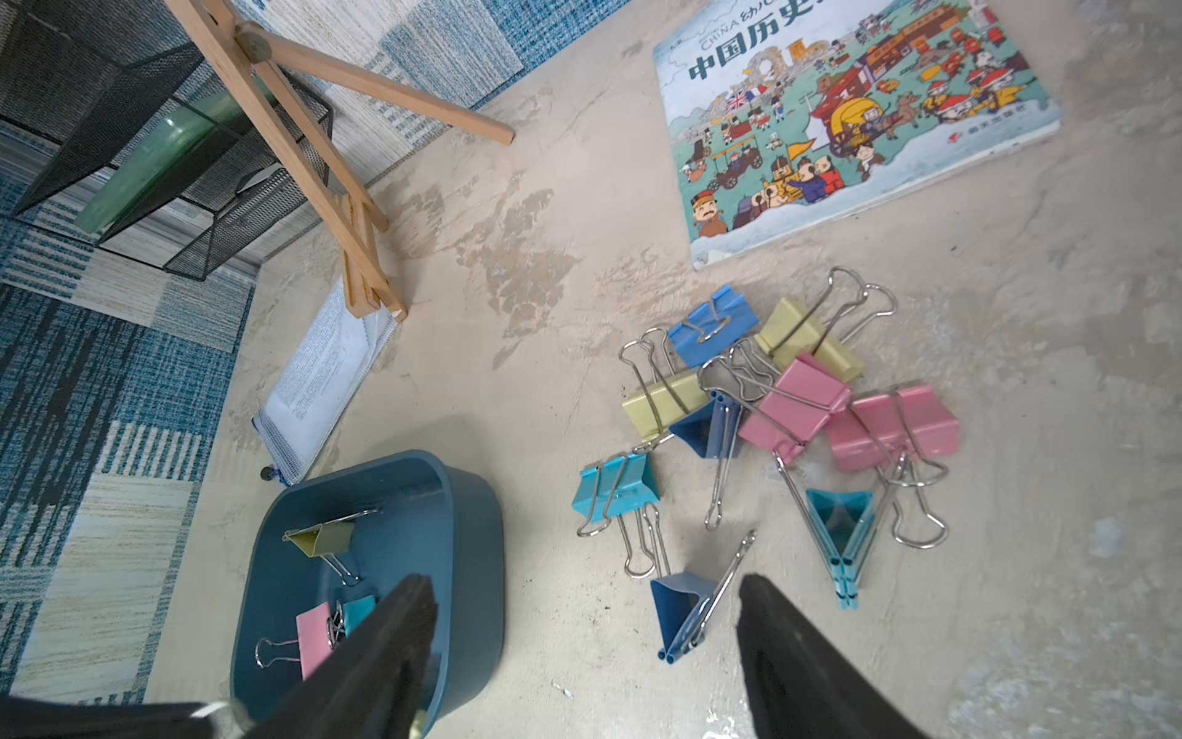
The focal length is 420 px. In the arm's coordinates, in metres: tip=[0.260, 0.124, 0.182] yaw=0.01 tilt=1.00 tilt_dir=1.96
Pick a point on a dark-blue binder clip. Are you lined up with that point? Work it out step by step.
Dark-blue binder clip: at (691, 606)
Going straight down, the gripper lands at: (741, 586)
Offset right in the image ≈ -0.020 m
Offset up in the image ≈ -0.009 m
Image right, in the arm's axes = (cos(yaw), sin(yaw)) = (cos(0.01), sin(0.01)) = (1.000, 0.010)
Image up, in the arm's axes = (-sin(yaw), cos(yaw)) = (-0.010, 1.000)
Move = offset right × image right + offset up × image up = -0.020 × (1.000, 0.010) + (-0.009) × (-0.010, 1.000) = (-0.020, -0.009) m
New position = tip + move = (0.260, 0.124) + (-0.020, -0.009) = (0.240, 0.115) m
Length of the move = √((-0.020)² + (-0.009)²) = 0.022 m
Lined up (within 0.02 m)? 0.022 ≥ 0.02, so no
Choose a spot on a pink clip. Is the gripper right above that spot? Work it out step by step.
Pink clip: at (933, 424)
Going straight down, the gripper lands at: (741, 586)
Offset right in the image ≈ 0.098 m
Offset up in the image ≈ 0.062 m
Image right, in the arm's axes = (cos(yaw), sin(yaw)) = (cos(0.01), sin(0.01)) = (1.000, 0.010)
Image up, in the arm's axes = (-sin(yaw), cos(yaw)) = (-0.010, 1.000)
Move = offset right × image right + offset up × image up = 0.098 × (1.000, 0.010) + 0.062 × (-0.010, 1.000) = (0.097, 0.063) m
New position = tip + move = (0.260, 0.124) + (0.097, 0.063) = (0.357, 0.187) m
Length of the move = √(0.097² + 0.063²) = 0.116 m
Lined up (within 0.02 m)? 0.116 ≥ 0.02, so no
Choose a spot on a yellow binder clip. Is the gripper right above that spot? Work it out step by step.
Yellow binder clip: at (794, 332)
Going straight down, the gripper lands at: (741, 586)
Offset right in the image ≈ 0.051 m
Offset up in the image ≈ 0.121 m
Image right, in the arm's axes = (cos(yaw), sin(yaw)) = (cos(0.01), sin(0.01)) = (1.000, 0.010)
Image up, in the arm's axes = (-sin(yaw), cos(yaw)) = (-0.010, 1.000)
Move = offset right × image right + offset up × image up = 0.051 × (1.000, 0.010) + 0.121 × (-0.010, 1.000) = (0.050, 0.122) m
New position = tip + move = (0.260, 0.124) + (0.050, 0.122) = (0.310, 0.246) m
Length of the move = √(0.050² + 0.122²) = 0.132 m
Lined up (within 0.02 m)? 0.132 ≥ 0.02, so no
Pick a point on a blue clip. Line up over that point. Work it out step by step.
Blue clip: at (720, 321)
Going straight down, the gripper lands at: (741, 586)
Offset right in the image ≈ 0.016 m, after correcting for the viewing angle (in raw pixels, the point is left of the landing spot)
Offset up in the image ≈ 0.126 m
Image right, in the arm's axes = (cos(yaw), sin(yaw)) = (cos(0.01), sin(0.01)) = (1.000, 0.010)
Image up, in the arm's axes = (-sin(yaw), cos(yaw)) = (-0.010, 1.000)
Move = offset right × image right + offset up × image up = 0.016 × (1.000, 0.010) + 0.126 × (-0.010, 1.000) = (0.015, 0.126) m
New position = tip + move = (0.260, 0.124) + (0.015, 0.126) = (0.275, 0.250) m
Length of the move = √(0.015² + 0.126²) = 0.127 m
Already lined up (within 0.02 m)? 0.127 ≥ 0.02, so no
